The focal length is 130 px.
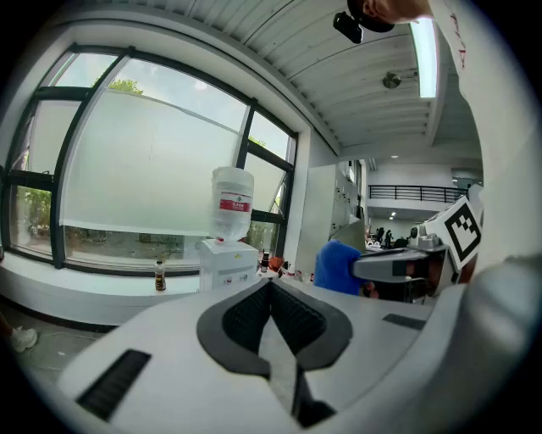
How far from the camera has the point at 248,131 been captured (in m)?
1.369

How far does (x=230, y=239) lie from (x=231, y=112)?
1.551 metres

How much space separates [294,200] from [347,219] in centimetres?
93.8

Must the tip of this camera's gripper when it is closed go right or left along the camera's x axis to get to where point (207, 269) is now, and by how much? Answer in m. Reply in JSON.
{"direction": "left", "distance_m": 0.384}

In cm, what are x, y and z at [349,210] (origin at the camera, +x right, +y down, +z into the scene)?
(130.4, -9.8, 194.0)

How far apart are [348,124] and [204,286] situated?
3024 mm

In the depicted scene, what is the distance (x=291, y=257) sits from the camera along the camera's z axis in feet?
5.857

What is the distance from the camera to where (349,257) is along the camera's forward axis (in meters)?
0.152

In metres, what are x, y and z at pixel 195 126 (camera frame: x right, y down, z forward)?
(-0.785, -0.931, 1.049)

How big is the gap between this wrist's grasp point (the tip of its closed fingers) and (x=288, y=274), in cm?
140.9

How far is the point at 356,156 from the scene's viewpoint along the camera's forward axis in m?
2.312

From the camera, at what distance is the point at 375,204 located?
17.688ft

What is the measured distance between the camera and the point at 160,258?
1.000 m

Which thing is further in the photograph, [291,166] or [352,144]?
[352,144]

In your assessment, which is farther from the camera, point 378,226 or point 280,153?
point 378,226

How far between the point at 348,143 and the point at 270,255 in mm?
2864

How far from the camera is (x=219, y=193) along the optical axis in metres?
0.703

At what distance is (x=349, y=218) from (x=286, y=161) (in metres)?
1.392

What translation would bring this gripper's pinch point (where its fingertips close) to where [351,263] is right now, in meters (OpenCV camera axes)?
(0.100, 0.010, 0.041)

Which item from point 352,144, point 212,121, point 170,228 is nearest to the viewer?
point 170,228

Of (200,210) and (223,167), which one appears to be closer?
(223,167)

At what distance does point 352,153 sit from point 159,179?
3335 mm

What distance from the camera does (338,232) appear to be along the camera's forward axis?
5.088ft

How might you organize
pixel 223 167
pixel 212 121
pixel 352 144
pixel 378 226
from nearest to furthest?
pixel 223 167, pixel 212 121, pixel 352 144, pixel 378 226

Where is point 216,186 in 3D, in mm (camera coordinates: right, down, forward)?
(-323, -180, 710)

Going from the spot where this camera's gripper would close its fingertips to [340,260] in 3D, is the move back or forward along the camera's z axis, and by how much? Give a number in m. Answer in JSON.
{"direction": "forward", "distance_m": 0.044}

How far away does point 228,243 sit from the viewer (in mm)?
748
